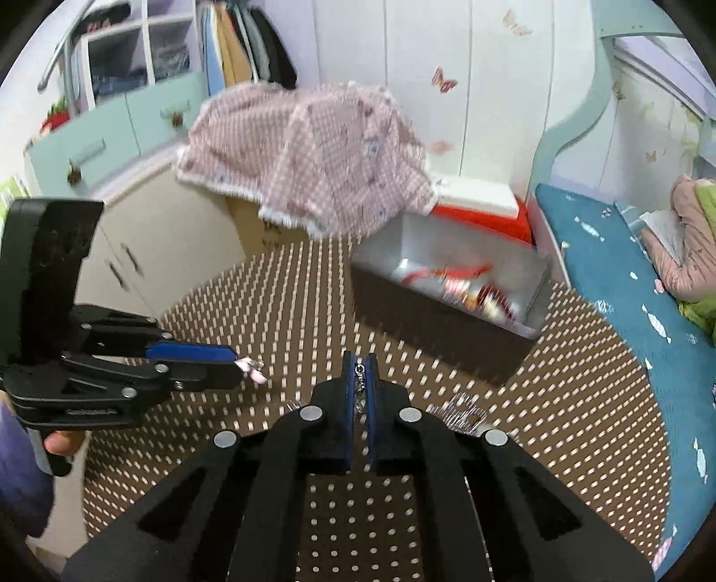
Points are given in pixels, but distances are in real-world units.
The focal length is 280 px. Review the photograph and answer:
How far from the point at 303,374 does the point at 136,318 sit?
0.444ft

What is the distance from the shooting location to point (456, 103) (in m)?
1.029

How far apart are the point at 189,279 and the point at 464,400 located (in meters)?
0.981

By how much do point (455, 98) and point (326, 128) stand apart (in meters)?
0.768

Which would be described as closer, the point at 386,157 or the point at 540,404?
the point at 540,404

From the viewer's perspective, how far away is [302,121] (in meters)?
0.613

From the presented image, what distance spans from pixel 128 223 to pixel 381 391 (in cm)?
87.0

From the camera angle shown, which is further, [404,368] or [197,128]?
[197,128]

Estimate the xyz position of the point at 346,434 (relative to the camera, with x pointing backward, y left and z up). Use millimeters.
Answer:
(-73, 3, -42)

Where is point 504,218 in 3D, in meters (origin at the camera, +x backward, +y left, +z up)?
(-1.034, -0.626, 0.313)

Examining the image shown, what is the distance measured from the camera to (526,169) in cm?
111.2

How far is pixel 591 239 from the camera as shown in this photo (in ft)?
2.547

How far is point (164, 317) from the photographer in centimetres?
25.8

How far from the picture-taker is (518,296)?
22.8cm

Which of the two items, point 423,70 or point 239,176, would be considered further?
point 423,70

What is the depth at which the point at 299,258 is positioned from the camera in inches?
12.36

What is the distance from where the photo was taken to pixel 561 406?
0.162m

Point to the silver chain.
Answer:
(359, 390)
